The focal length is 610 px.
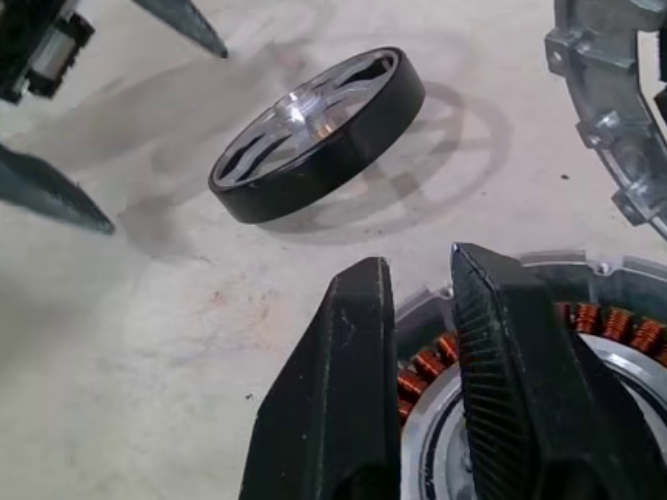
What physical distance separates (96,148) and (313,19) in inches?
5.31

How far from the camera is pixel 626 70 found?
93 millimetres

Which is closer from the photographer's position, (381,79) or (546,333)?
(546,333)

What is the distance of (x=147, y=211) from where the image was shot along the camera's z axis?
26.5 cm

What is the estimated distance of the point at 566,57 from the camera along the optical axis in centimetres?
10.0

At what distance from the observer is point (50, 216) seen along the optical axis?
0.232m

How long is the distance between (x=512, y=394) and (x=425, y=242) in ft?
0.419

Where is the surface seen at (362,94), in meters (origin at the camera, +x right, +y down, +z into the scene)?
(0.010, -0.053, 0.206)

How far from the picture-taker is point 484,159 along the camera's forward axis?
20.6cm

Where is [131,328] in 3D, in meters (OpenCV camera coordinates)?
(-0.071, 0.028, 0.219)

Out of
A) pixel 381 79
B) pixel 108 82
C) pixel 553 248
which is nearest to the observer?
pixel 553 248

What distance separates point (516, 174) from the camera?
0.195m

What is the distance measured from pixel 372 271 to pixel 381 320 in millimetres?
17

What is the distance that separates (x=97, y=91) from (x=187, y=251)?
7.65 inches

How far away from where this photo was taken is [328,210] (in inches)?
8.69

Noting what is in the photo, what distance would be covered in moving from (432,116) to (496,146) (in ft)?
0.117

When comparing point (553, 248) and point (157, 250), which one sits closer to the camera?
point (553, 248)

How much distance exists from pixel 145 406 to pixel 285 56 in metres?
0.192

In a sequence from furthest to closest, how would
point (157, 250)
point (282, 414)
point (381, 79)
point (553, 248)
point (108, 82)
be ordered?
point (108, 82) → point (157, 250) → point (381, 79) → point (553, 248) → point (282, 414)

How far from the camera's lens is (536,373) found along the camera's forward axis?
65 millimetres

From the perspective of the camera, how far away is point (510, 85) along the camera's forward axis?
22.5 centimetres

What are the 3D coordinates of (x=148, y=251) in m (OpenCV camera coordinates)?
(-0.073, 0.001, 0.245)

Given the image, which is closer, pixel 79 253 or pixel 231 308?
pixel 231 308
